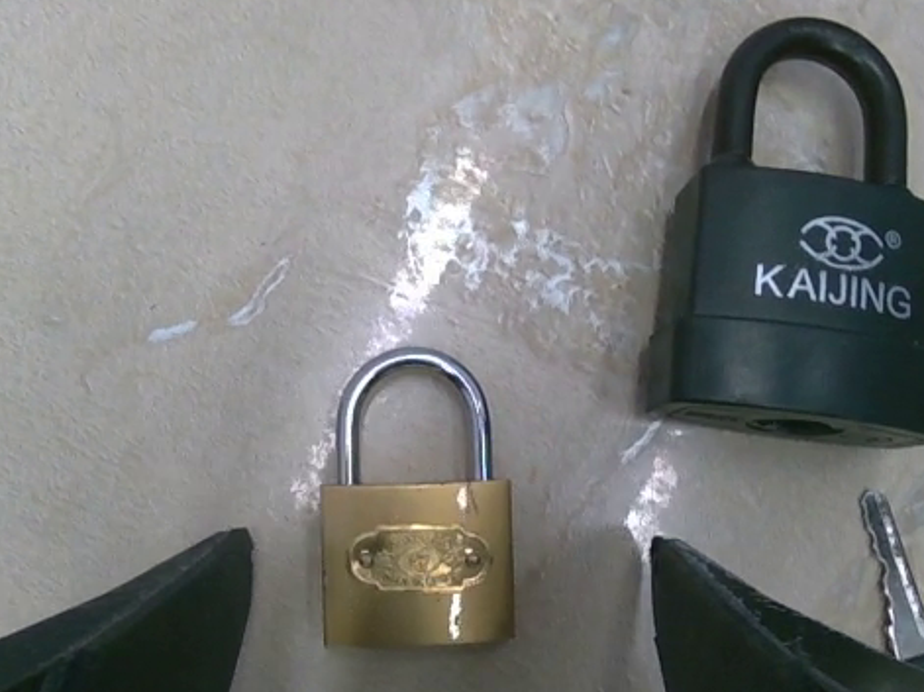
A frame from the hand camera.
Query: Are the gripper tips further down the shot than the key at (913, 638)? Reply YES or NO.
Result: NO.
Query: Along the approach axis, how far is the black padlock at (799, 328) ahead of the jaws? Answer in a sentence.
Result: Looking down the gripper's axis, the fingertips are behind the black padlock at (799, 328) by 2.5 cm.
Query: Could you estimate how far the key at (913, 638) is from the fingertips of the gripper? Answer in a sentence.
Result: The Euclidean distance from the gripper fingertips to the key at (913, 638) is 10.3 cm.
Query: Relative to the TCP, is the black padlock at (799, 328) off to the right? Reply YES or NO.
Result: YES
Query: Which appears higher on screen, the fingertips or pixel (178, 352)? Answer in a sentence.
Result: In the picture, pixel (178, 352) appears higher than the fingertips.
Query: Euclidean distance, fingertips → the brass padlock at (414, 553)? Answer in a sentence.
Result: Measured at the fingertips, my distance to the brass padlock at (414, 553) is 0.7 cm.
